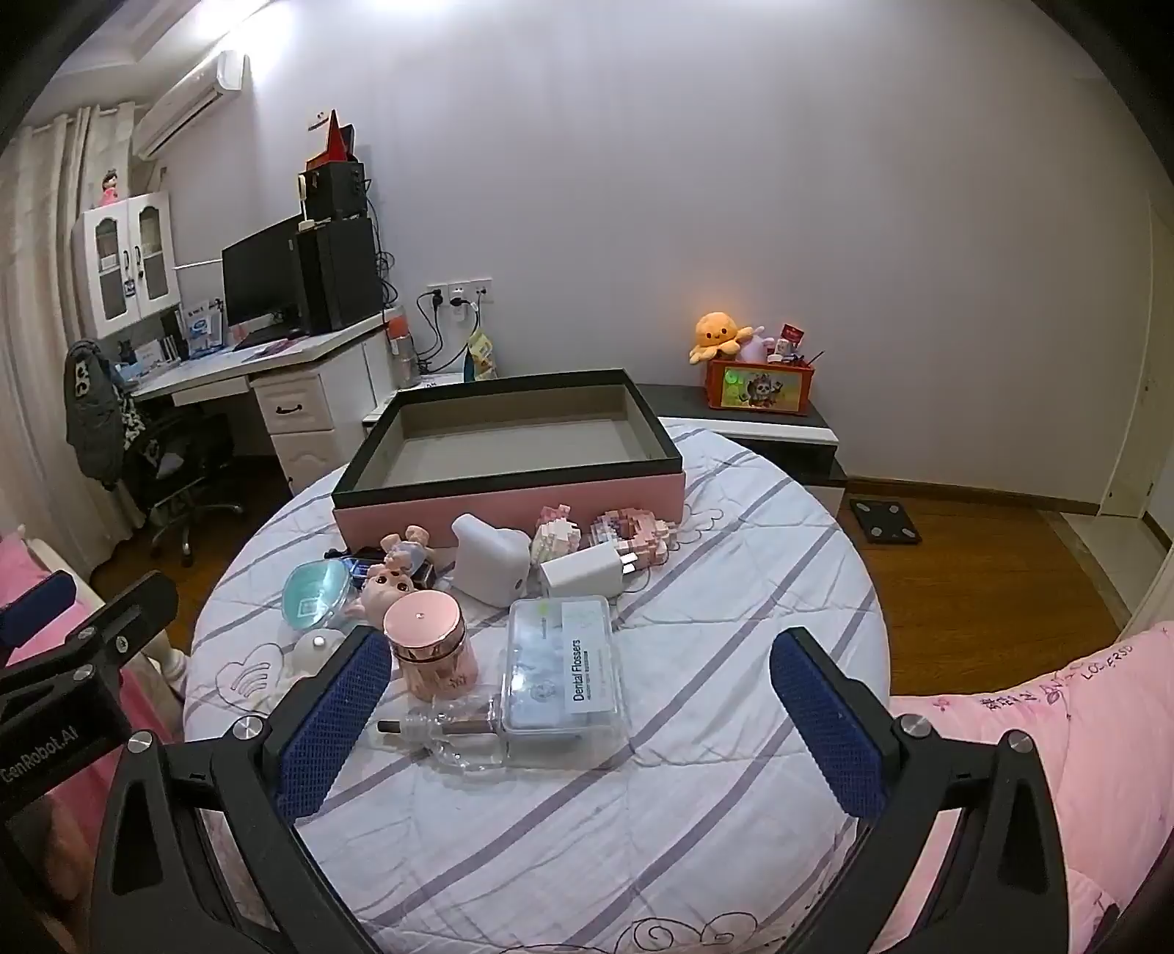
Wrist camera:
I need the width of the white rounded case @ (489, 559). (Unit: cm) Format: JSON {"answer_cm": 5.1}
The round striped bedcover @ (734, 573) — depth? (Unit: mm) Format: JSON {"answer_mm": 311}
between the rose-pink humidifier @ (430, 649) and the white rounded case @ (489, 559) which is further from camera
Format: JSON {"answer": "white rounded case"}
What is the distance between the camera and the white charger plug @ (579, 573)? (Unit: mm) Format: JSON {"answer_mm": 278}
